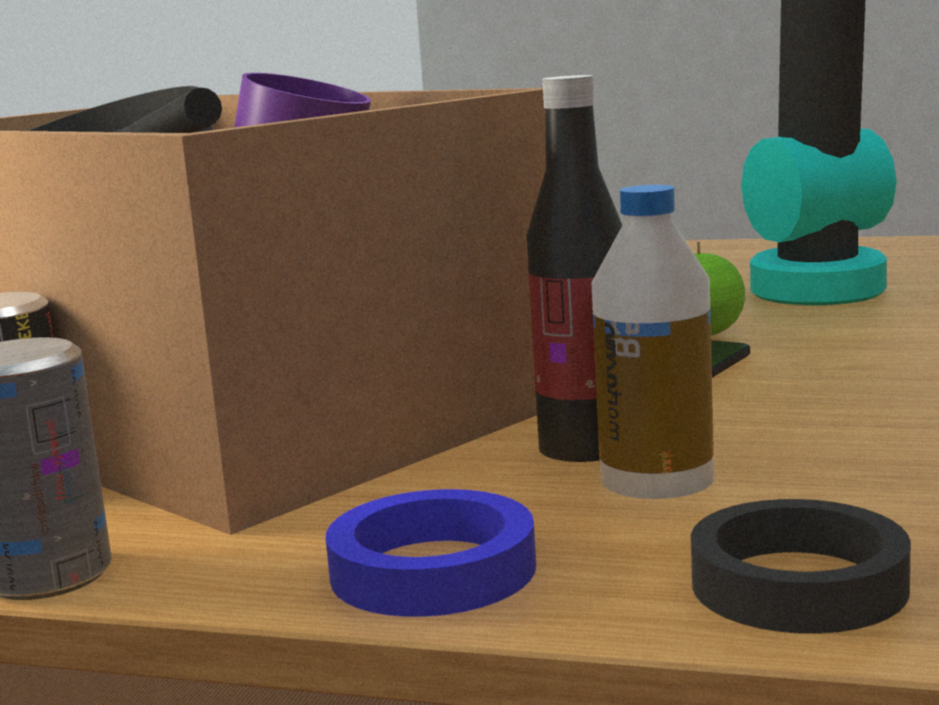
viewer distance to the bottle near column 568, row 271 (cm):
77
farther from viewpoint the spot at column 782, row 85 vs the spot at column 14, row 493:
spot at column 782, row 85
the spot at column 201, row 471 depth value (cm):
73
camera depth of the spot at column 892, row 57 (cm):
437
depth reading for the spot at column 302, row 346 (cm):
74
